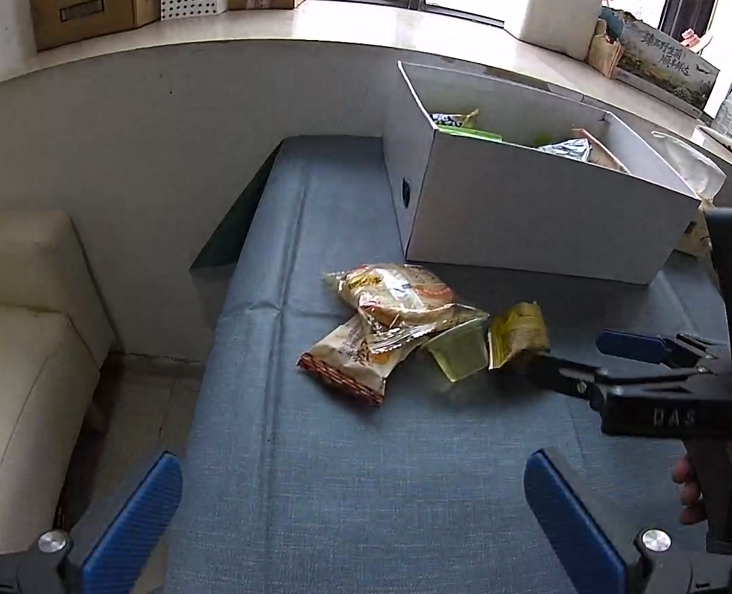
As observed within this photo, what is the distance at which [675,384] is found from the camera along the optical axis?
0.16m

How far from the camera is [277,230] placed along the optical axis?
36.2 cm

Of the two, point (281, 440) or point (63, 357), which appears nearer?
point (281, 440)

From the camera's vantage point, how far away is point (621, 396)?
0.477 feet

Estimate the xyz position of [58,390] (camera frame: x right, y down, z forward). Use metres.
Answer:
(-0.517, 0.146, 0.546)

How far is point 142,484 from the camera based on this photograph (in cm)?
8.2

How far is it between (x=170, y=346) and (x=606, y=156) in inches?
33.69

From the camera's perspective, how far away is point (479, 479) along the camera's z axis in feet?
0.73

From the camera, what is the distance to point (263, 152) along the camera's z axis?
522 millimetres

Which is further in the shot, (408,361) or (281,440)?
(408,361)

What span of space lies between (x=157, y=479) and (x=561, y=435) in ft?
0.82

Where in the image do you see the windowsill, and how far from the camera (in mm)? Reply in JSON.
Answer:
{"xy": [336, 21], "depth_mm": 540}

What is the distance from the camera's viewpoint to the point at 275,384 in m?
0.25

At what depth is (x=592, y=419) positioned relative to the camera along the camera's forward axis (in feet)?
0.86

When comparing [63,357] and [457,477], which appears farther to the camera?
[63,357]

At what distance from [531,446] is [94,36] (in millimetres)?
847

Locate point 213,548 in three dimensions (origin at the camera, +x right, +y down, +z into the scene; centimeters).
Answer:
(-8.0, 13.0, 17.7)

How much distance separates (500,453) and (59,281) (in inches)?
27.26
